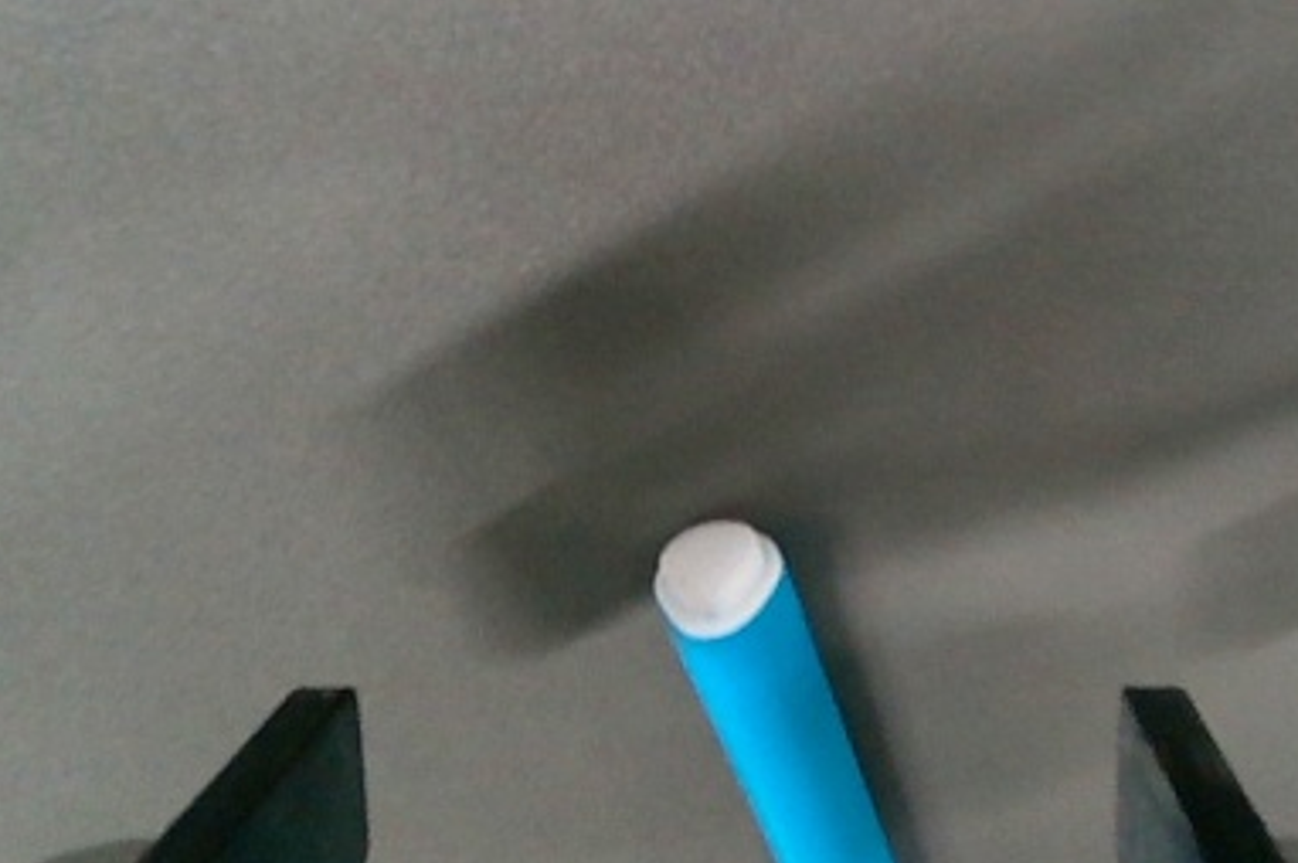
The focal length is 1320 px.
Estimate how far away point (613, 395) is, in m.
0.142
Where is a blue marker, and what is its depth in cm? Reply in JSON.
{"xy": [728, 599], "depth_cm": 14.3}
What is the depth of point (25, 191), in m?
0.129
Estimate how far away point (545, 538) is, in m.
0.153
